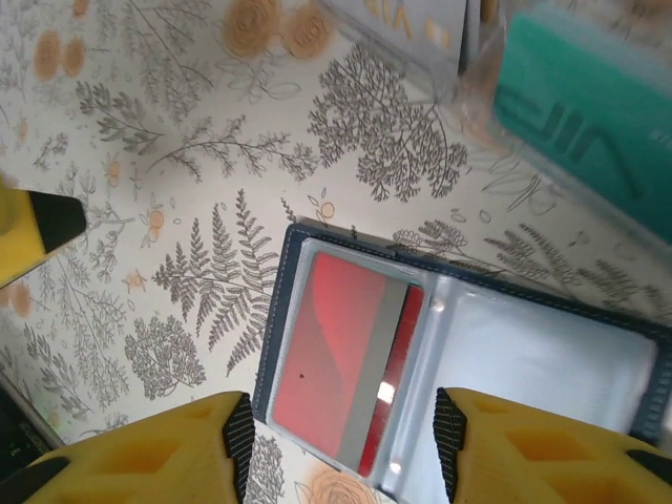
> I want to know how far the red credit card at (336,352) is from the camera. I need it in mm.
180
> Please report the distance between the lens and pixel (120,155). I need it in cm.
27.7
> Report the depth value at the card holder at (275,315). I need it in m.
0.202
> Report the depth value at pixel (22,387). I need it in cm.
34.0
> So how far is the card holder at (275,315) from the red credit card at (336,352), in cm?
4.0
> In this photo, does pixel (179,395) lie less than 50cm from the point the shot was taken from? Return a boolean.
true
